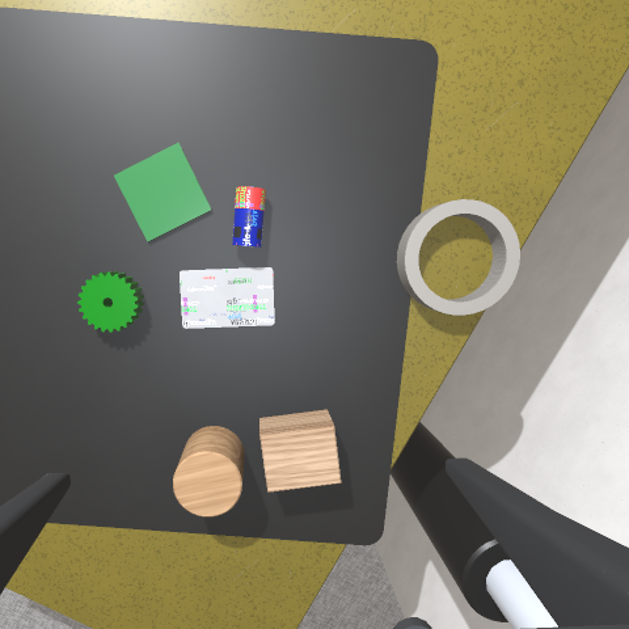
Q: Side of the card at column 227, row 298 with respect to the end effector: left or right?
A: left
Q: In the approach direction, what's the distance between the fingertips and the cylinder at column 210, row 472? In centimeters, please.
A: 24.5 centimeters
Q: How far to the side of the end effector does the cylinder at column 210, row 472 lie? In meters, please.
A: left by 0.036 meters
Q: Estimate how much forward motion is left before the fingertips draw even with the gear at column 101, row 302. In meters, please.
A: 0.284 meters
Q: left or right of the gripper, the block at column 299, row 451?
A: right
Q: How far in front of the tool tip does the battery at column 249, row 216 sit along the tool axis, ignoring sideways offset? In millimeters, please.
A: 279 millimeters
